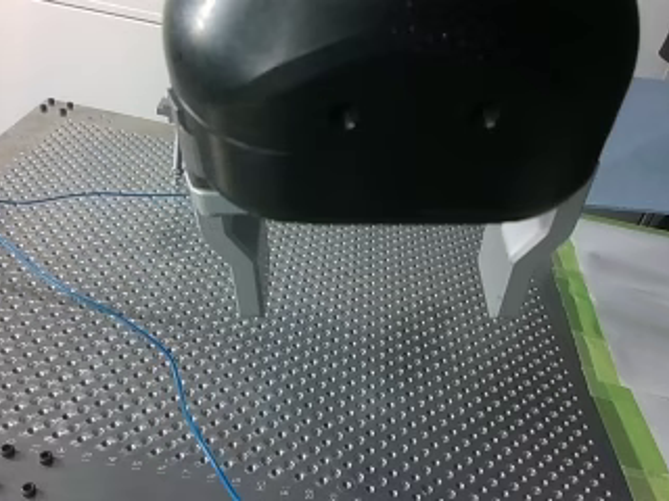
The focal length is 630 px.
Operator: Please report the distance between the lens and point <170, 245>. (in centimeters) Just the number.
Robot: 76
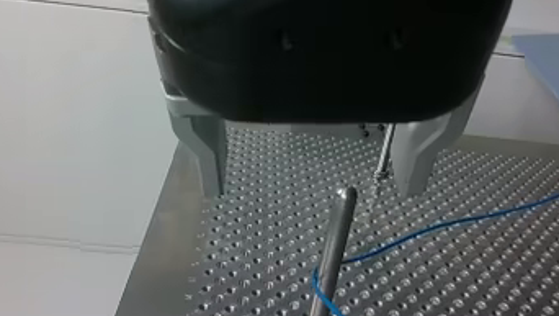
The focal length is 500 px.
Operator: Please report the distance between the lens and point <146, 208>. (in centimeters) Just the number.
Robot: 139
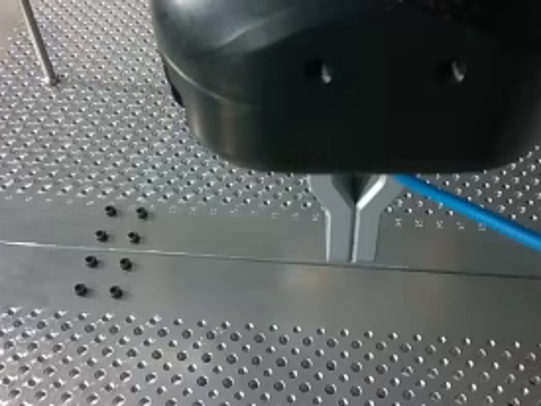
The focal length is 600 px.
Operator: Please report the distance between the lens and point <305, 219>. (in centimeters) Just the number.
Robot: 57
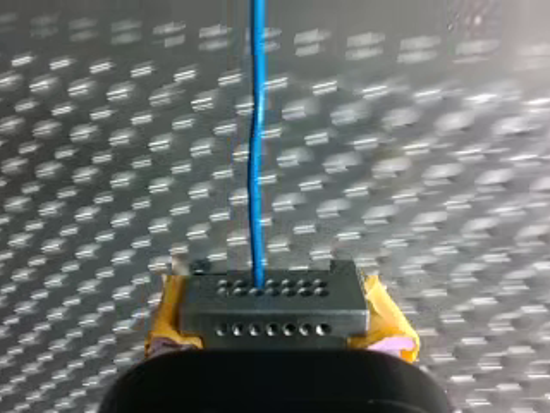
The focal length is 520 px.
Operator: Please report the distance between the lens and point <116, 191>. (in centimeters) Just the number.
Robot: 25
